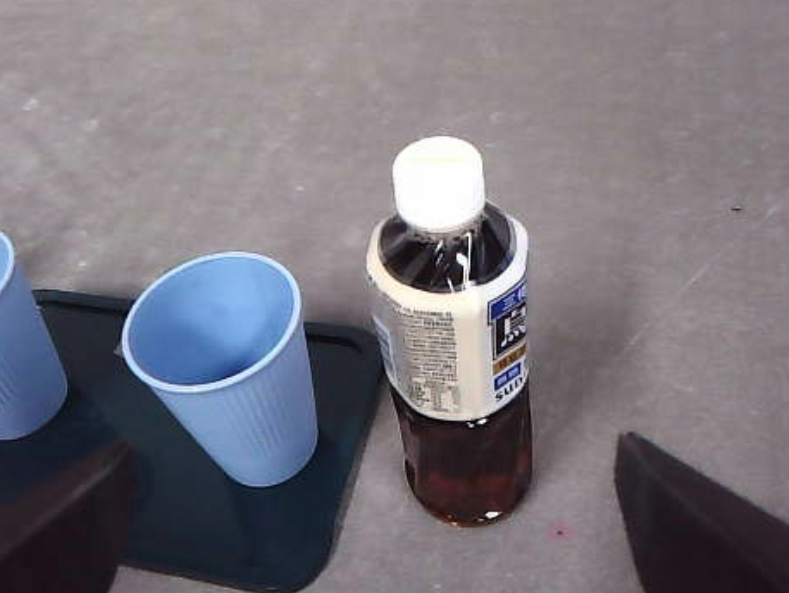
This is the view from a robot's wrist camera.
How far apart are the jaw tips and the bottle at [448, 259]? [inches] The bottle at [448, 259] sits 5.9in from the gripper's fingertips.
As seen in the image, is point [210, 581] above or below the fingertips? Point [210, 581] appears below the fingertips in the image.
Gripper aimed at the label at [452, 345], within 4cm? no
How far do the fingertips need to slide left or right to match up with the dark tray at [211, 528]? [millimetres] To be in line with the dark tray at [211, 528], the fingertips should slide 84mm to the left.
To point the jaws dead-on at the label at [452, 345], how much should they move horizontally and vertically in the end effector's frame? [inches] The in-plane displacement from the gripper axis to the label at [452, 345] amounts to 1.1in to the right and 2.1in down.
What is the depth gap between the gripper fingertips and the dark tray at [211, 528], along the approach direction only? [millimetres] Along the gripper's pointing direction, the dark tray at [211, 528] lies ahead of the fingertips by 219mm.
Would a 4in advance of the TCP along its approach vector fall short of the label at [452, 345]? yes
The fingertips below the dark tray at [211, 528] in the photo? No.
